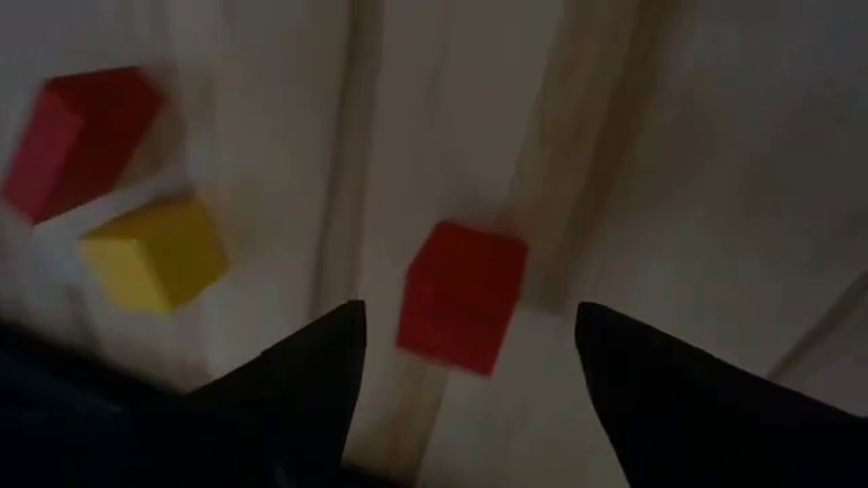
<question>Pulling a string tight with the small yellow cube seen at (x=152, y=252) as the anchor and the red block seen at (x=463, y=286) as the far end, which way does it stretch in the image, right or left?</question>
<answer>right</answer>
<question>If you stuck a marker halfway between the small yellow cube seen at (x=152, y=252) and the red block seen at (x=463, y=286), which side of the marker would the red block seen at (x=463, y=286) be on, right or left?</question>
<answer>right</answer>
